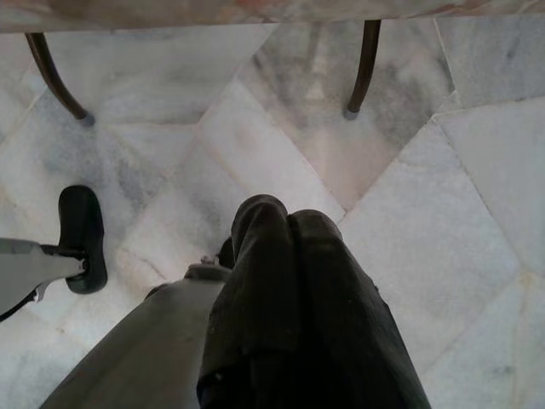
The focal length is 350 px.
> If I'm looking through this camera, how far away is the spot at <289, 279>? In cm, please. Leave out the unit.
6.3
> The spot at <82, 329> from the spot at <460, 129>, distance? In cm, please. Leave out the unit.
77.8
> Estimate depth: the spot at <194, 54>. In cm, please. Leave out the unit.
60.3
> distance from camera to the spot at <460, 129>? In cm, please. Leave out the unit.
62.7
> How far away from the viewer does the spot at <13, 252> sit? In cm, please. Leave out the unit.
39.3
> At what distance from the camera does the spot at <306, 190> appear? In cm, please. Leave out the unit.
62.6
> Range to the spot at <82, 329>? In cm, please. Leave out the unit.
62.7
